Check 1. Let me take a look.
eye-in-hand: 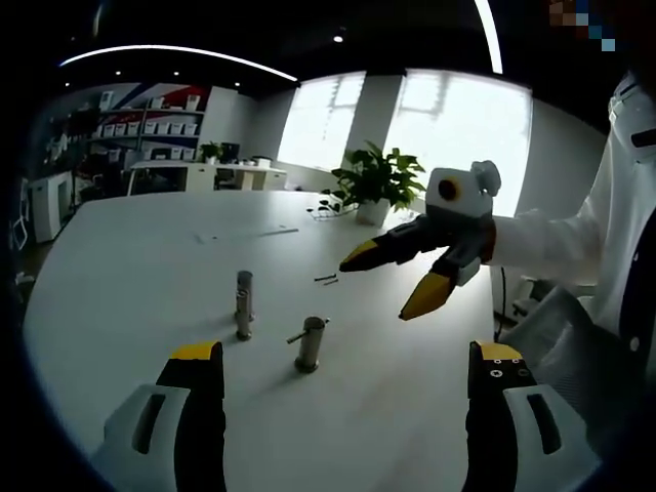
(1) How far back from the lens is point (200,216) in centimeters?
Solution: Its depth is about 53.4 cm.
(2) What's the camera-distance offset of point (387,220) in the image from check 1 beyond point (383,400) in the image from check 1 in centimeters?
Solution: by 96.0 cm
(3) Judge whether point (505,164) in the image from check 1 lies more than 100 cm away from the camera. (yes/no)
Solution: Yes
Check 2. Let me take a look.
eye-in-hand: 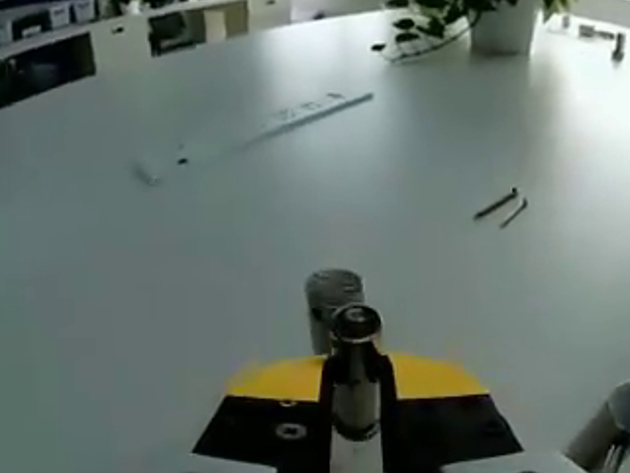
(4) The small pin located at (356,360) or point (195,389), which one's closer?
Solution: The small pin located at (356,360) is closer to the camera.
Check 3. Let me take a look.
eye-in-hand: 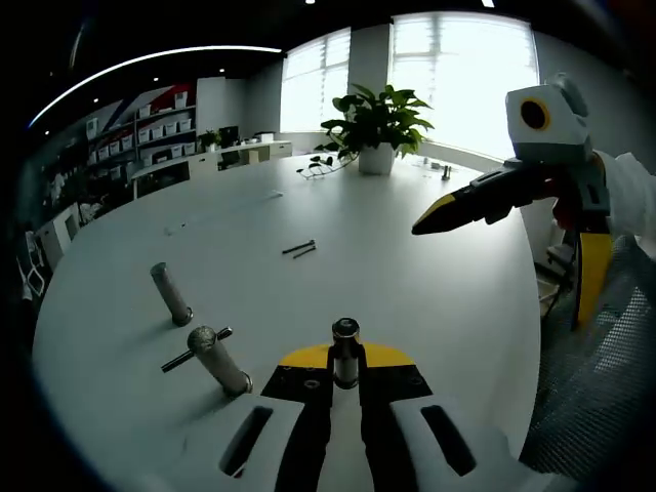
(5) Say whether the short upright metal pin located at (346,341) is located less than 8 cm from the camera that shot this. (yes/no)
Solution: No
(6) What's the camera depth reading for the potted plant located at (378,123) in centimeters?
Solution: 66.5 cm.
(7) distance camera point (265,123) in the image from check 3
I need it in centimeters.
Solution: About 396.5 cm from the camera.
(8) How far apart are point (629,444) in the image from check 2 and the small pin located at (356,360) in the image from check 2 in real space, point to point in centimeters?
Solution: About 8.2 cm, straight-line.
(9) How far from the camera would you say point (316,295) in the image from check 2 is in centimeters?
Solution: About 13.7 cm.
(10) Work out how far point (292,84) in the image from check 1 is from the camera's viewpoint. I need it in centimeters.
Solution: 356.1 cm or so.
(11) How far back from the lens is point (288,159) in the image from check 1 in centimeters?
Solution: Point (288,159) in the image from check 1 sits about 390.3 cm away.
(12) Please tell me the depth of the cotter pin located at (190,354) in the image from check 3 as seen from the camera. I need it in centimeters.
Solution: About 8.7 cm from the camera.
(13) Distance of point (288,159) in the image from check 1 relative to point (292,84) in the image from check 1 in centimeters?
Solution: About 180.3 cm, straight-line.
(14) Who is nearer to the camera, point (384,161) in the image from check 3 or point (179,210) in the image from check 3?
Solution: Should be point (179,210) in the image from check 3.
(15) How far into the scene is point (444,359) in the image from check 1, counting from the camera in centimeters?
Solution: 25.7 cm.
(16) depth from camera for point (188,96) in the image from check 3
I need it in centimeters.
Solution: It's 304.1 cm away.
